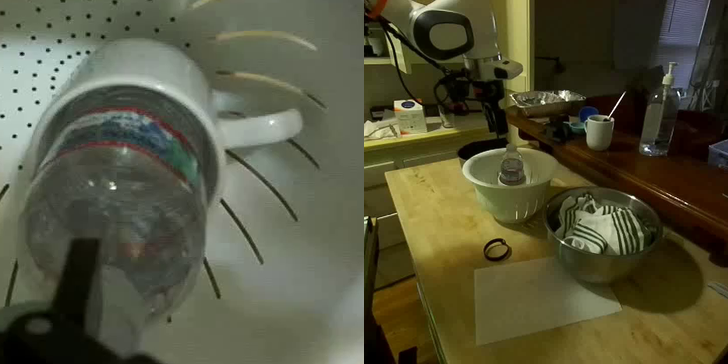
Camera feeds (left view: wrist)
pixel (271, 254) or pixel (109, 318) farther away: Pixel (271, 254).
how much farther pixel (285, 173) is than pixel (338, 12): 55 mm.
pixel (285, 173) → pixel (271, 254) length: 37 mm.
depth to pixel (360, 240): 259 mm.
depth of pixel (342, 161): 258 mm.
pixel (301, 349) camera depth: 275 mm.
